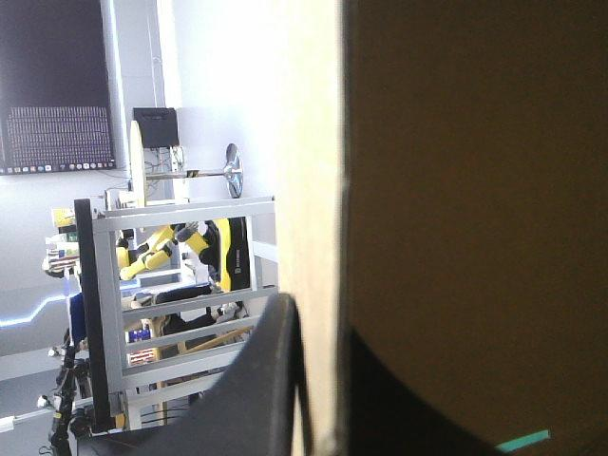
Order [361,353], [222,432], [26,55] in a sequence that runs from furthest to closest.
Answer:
[26,55]
[361,353]
[222,432]

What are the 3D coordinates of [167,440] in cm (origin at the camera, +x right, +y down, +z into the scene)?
(-1.7, 3.0, 6.1)

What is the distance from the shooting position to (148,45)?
13.221ft

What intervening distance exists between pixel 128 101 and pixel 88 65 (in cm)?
44.4

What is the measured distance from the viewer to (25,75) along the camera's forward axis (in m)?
3.79

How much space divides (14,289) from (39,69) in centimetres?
179.5

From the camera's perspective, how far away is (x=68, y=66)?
391.6 centimetres

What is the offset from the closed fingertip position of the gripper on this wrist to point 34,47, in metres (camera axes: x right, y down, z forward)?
(-2.129, -1.290, 3.688)

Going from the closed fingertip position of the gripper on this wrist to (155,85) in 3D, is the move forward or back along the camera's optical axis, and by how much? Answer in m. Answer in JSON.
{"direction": "forward", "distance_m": 3.944}

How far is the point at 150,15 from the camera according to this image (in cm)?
403.3

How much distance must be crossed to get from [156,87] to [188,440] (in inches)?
169.94

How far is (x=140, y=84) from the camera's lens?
400.6 centimetres

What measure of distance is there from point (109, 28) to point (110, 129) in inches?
33.28

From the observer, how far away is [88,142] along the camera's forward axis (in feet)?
13.13

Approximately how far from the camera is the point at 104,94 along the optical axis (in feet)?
13.22

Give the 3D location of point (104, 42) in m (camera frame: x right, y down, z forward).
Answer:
(-1.667, -1.383, 4.033)

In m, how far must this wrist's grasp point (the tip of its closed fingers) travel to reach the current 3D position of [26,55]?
4.44

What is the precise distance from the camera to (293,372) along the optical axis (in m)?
0.09

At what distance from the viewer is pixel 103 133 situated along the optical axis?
4047 millimetres

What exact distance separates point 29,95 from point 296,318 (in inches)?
172.82

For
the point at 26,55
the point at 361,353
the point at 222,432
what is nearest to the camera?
the point at 222,432

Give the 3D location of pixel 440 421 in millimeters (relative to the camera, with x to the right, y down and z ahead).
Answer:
(19, 30, 65)

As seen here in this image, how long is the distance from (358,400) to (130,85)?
428.6 centimetres

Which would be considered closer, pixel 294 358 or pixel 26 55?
pixel 294 358

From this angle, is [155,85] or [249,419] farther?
[155,85]

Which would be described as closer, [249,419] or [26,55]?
[249,419]
